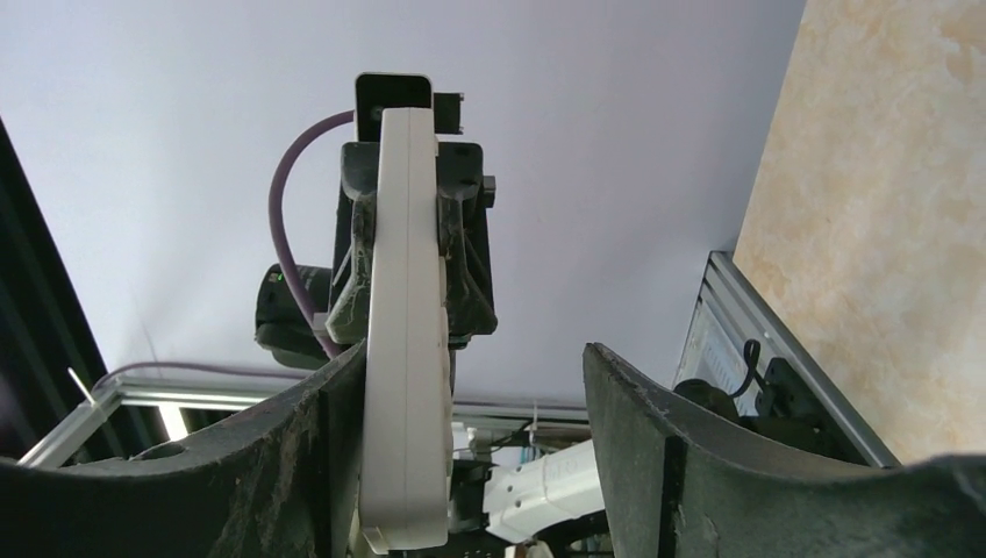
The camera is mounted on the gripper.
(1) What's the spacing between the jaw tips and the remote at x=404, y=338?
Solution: 2.8 centimeters.
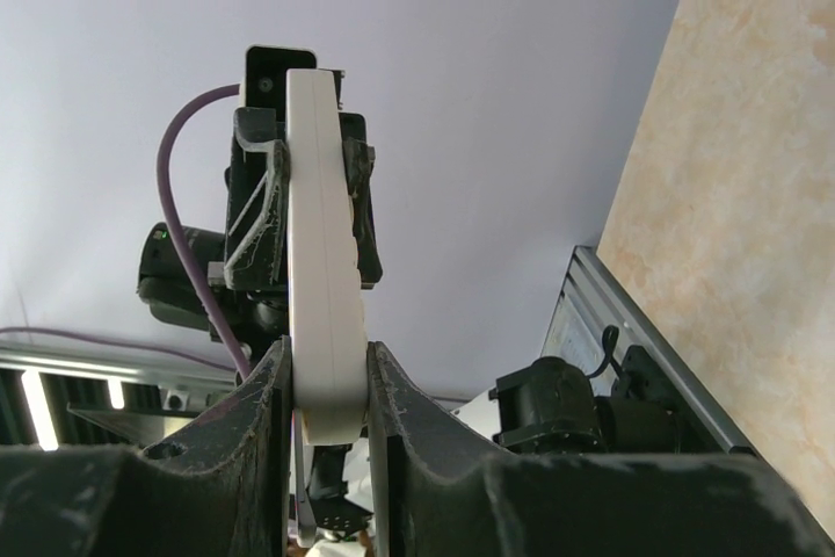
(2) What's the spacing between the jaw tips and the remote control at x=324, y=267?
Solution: 2.5 centimeters.
